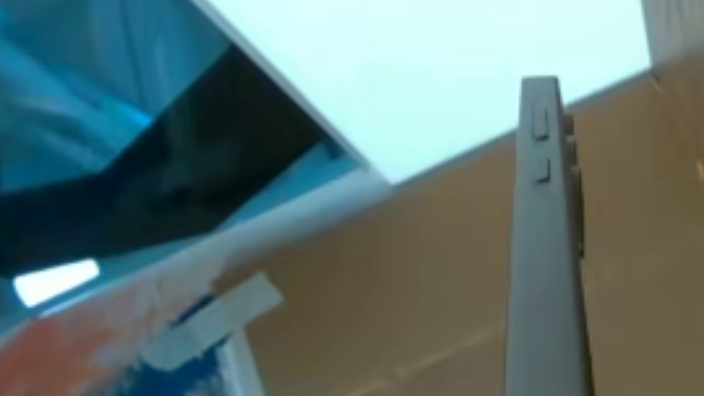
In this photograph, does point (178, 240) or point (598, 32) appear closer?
point (598, 32)

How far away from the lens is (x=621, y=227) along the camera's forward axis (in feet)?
3.01

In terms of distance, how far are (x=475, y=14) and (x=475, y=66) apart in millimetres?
85

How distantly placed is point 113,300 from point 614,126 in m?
0.67

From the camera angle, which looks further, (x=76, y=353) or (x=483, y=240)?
(x=76, y=353)

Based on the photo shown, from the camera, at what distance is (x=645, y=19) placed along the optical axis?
87.6 cm

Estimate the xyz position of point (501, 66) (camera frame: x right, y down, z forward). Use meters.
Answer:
(0.161, -0.140, 0.893)

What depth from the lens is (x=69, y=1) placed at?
75.4 cm

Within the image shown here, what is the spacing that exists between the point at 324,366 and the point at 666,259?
41.4 cm

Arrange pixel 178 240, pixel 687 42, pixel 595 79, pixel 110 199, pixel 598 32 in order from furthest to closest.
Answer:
pixel 178 240 → pixel 110 199 → pixel 595 79 → pixel 598 32 → pixel 687 42

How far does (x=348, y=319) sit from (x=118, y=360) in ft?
1.04

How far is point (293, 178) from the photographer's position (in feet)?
3.59

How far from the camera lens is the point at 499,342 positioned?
93.2 centimetres

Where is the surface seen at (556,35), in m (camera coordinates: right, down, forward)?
(0.213, -0.170, 0.866)

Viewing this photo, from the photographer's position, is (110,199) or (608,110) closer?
(608,110)

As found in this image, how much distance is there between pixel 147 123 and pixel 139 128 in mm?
12

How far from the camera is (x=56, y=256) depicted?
112.9 cm

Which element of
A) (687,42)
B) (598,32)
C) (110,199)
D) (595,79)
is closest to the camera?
(687,42)

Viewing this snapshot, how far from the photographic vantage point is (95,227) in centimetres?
109.2

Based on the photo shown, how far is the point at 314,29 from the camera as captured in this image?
0.78m

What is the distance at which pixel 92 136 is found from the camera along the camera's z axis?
93.4 cm

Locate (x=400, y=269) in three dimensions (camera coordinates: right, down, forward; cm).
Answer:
(6.0, 8.5, 100.5)

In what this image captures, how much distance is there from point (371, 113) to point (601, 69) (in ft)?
0.88
